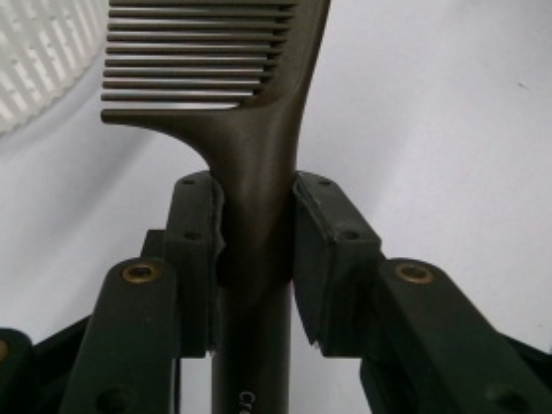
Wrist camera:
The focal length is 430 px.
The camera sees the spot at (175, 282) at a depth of 7 centimeters.
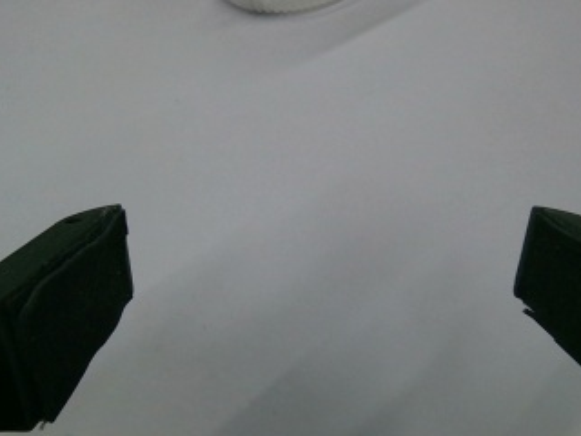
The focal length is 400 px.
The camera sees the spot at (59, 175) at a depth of 19 centimeters.
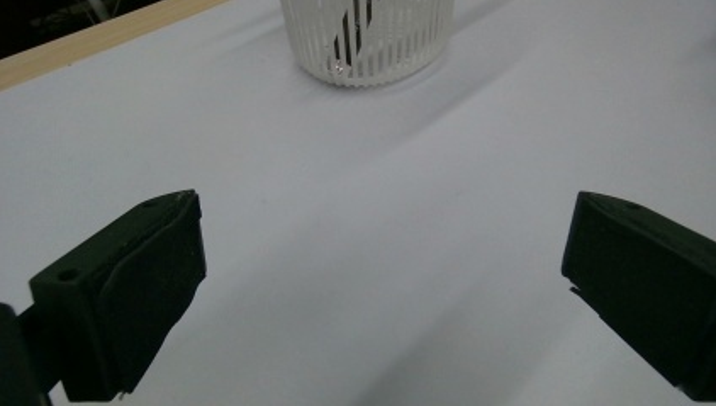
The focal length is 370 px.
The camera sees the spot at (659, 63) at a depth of 27 centimeters.
